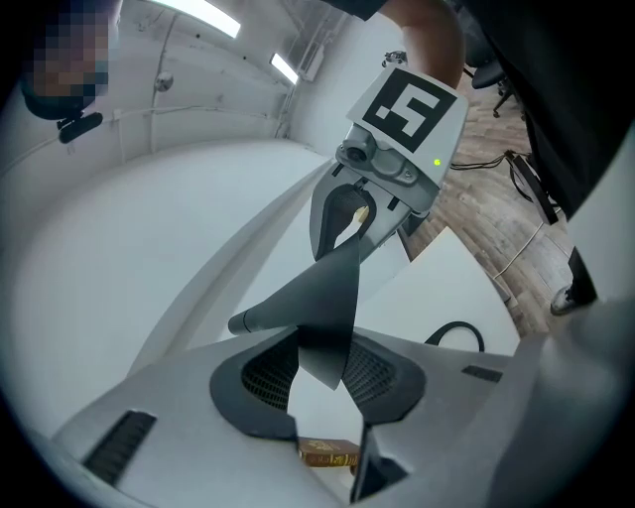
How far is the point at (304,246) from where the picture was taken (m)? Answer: 1.006
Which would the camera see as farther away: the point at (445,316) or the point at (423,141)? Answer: point at (445,316)
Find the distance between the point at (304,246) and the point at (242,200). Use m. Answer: 0.496
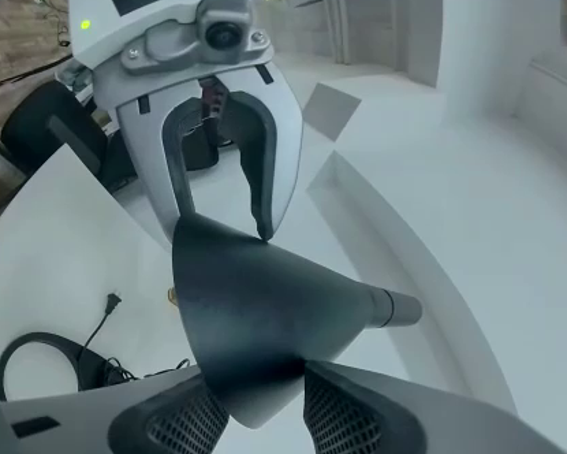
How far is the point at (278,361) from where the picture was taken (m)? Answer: 0.093
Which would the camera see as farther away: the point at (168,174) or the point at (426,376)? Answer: point at (426,376)
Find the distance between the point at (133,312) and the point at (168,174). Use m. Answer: 0.440
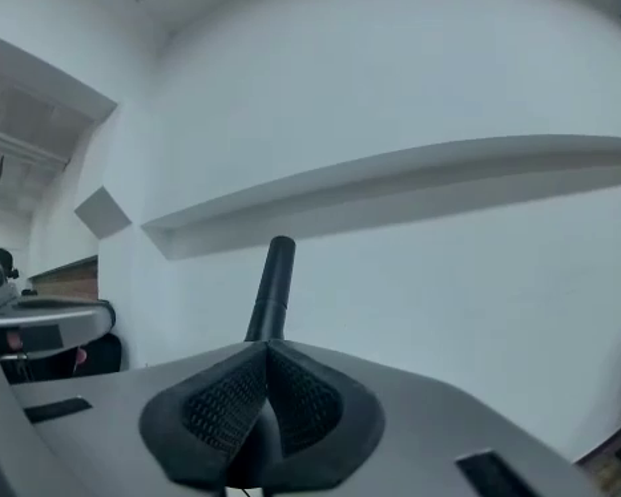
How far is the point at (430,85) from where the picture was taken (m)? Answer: 0.469
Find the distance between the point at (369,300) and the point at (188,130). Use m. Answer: 0.938
